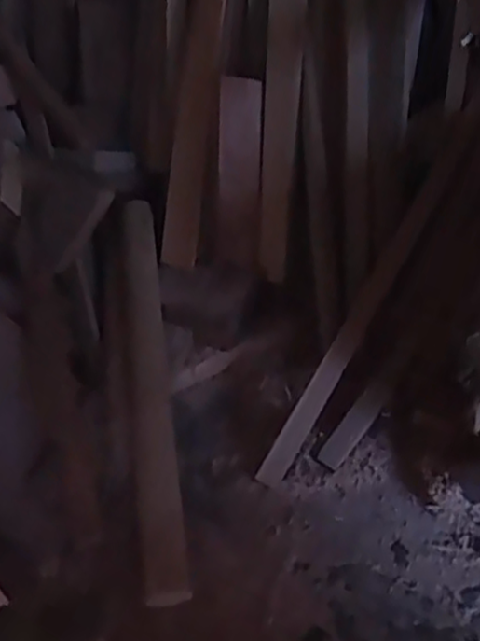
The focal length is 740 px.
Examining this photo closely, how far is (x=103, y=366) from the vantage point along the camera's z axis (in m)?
1.002

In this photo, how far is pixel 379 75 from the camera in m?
0.931

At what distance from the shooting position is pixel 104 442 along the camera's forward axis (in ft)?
3.053

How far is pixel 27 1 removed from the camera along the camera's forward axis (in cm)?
124.5

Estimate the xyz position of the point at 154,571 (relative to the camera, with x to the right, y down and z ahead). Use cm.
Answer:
(-9.1, 26.9, 81.2)

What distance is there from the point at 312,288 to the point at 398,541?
37.6cm

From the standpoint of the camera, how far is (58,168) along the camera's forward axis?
46.29 inches

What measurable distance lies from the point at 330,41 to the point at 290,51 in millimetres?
63

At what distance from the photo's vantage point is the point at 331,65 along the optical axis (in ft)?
3.160

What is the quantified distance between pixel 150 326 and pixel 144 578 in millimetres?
356

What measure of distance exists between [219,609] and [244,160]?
58.8 cm

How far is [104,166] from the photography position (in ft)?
3.838

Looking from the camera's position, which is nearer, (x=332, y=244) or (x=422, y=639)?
(x=422, y=639)

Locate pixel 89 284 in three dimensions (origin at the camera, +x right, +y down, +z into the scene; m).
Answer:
(-0.212, -0.052, 1.076)

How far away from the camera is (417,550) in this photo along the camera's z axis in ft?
2.655

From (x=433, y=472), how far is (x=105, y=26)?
2.820ft

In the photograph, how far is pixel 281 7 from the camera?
3.234 feet

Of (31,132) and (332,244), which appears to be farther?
(31,132)

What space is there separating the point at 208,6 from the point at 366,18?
0.245m

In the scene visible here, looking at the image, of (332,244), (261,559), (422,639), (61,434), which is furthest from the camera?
(332,244)

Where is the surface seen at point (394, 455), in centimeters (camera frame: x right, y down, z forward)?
(18.7, 16.4, 88.8)

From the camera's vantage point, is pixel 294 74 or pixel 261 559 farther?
pixel 294 74

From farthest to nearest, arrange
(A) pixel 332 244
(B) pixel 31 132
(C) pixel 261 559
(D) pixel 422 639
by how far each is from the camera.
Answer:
(B) pixel 31 132 > (A) pixel 332 244 > (C) pixel 261 559 > (D) pixel 422 639
